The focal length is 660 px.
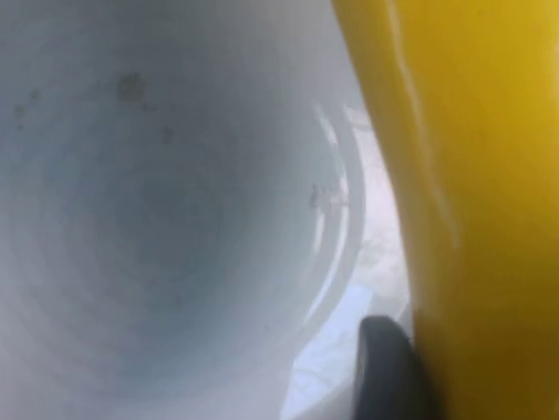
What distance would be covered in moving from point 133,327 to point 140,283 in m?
0.013

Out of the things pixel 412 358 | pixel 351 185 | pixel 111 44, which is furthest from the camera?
pixel 351 185

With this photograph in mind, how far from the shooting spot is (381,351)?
0.100 metres

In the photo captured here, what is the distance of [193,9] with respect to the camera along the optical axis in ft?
0.547

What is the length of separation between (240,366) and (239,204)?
0.160ft

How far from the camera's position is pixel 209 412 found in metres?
0.194

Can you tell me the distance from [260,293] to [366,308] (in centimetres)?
3.3

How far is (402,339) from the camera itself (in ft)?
0.342

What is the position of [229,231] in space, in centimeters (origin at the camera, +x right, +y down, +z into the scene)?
(-1.4, 0.6, 18.2)

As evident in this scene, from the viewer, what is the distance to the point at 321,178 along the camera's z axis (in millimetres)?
185

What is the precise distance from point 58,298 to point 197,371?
45mm

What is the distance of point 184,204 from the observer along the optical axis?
17.7 centimetres

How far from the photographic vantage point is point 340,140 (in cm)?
18.4

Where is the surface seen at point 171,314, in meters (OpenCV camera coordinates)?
(-0.030, 0.029, 0.184)

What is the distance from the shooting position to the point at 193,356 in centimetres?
18.8

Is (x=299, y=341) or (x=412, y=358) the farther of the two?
(x=299, y=341)

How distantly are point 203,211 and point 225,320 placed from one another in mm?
33

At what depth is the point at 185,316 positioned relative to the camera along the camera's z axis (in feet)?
0.607

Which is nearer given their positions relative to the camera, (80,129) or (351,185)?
(80,129)

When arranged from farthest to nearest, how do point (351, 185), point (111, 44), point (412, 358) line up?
1. point (351, 185)
2. point (111, 44)
3. point (412, 358)

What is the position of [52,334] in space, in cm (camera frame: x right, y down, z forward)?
(-6.1, 3.3, 17.6)

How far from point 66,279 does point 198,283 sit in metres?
0.035

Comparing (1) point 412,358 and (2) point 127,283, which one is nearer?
(1) point 412,358
